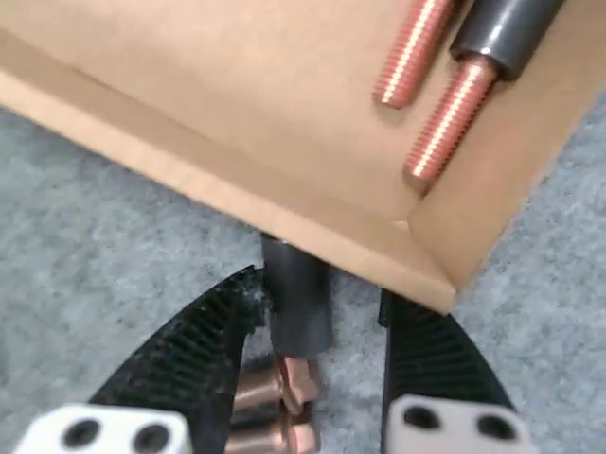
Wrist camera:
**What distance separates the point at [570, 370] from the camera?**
5.5 inches

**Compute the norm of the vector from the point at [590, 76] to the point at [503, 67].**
0.9 inches

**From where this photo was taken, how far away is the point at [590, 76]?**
3.3 inches

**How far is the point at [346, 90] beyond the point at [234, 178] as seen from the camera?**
1.0 inches

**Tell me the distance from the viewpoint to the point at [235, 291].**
4.4 inches

